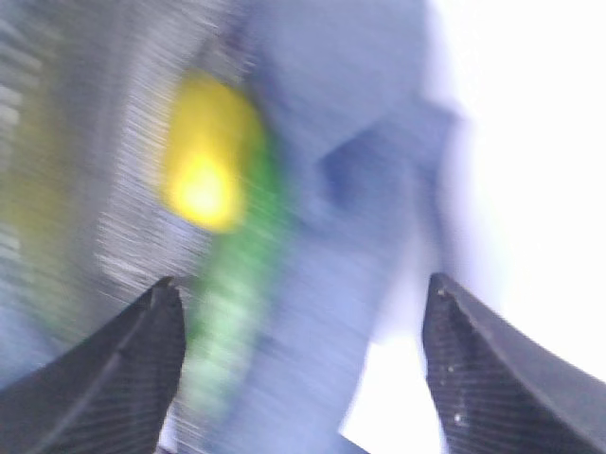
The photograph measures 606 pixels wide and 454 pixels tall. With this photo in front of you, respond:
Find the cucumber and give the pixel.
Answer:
(228,323)

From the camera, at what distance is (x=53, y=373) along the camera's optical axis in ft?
0.253

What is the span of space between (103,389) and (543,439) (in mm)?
67

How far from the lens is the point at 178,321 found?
115 mm

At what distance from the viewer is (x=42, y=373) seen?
0.078m

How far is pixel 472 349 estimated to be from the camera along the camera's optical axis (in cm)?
9.1

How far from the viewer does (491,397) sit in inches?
3.27

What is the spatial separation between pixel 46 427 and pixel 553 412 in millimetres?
68

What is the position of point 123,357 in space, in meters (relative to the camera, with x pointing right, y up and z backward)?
(-0.033, -0.027, -0.085)

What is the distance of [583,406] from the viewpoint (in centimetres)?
6.6

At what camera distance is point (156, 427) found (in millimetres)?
103

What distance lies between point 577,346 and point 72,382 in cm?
16.6

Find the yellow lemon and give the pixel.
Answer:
(209, 156)

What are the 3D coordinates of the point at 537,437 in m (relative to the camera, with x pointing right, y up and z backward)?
(0.033, -0.033, -0.067)

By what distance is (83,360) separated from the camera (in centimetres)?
8.1

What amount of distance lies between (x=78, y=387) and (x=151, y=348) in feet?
0.085
